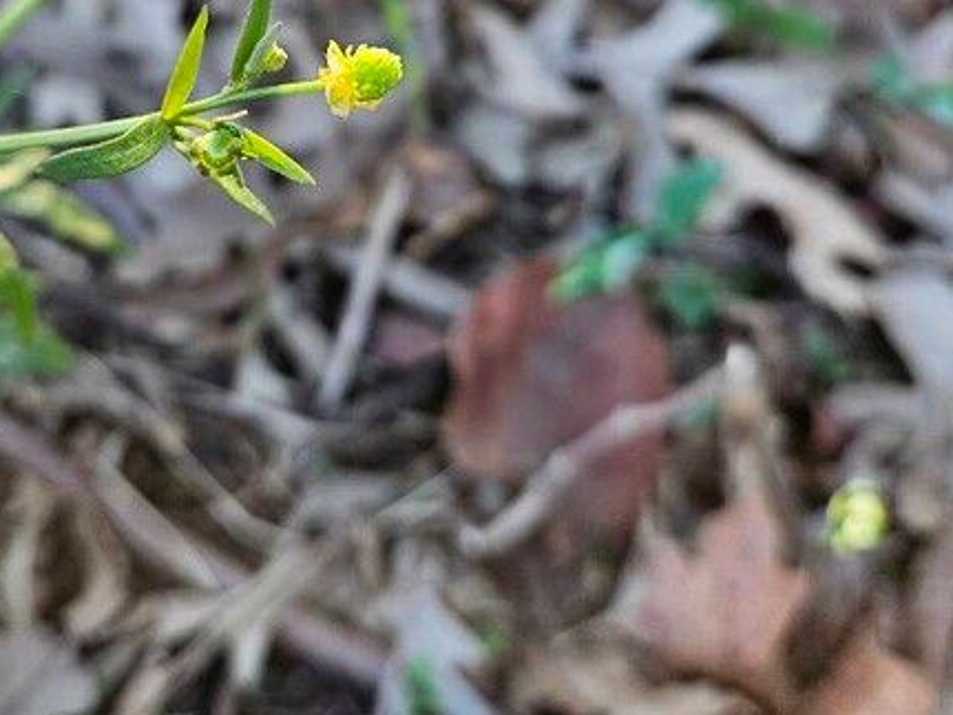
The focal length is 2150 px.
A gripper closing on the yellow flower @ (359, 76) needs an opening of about 0.9 centimeters.
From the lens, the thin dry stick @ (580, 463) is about 41.3 centimeters away.
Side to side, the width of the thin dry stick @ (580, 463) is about 0.6 centimeters.
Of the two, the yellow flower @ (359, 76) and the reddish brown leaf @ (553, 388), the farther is the reddish brown leaf.
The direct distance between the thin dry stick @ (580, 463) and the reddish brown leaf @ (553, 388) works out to 1.8 centimeters.
